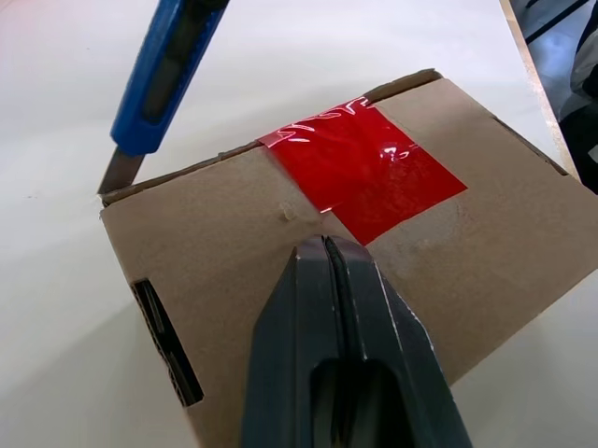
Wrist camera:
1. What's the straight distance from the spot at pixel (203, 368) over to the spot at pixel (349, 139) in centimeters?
roughly 8 cm
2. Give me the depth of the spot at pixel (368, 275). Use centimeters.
roughly 8 cm
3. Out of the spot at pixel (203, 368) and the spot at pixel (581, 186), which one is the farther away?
the spot at pixel (581, 186)
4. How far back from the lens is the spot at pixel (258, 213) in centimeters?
roughly 11 cm
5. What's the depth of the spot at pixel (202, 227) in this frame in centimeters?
roughly 10 cm
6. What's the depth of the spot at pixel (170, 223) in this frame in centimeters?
roughly 10 cm
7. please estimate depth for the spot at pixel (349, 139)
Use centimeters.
roughly 13 cm
